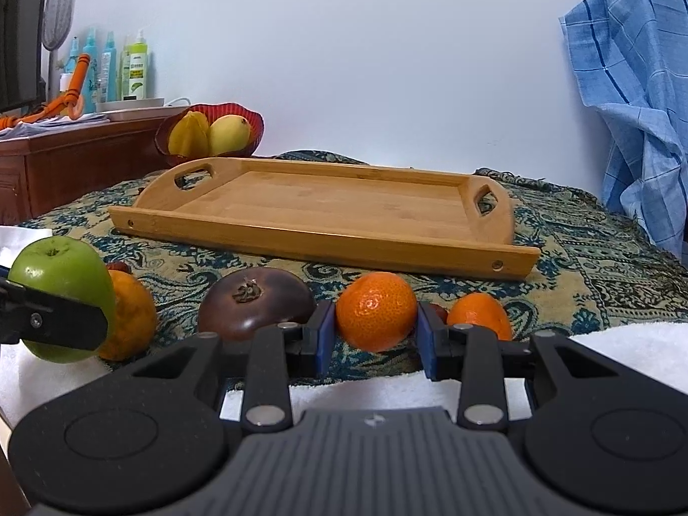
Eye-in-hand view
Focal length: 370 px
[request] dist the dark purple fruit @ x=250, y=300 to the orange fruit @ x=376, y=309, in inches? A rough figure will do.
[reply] 3 in
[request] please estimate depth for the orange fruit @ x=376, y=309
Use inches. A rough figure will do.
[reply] 5 in
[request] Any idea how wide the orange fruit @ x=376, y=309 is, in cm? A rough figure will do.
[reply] 3 cm
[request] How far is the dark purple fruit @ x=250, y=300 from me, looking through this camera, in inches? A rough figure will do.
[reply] 7 in
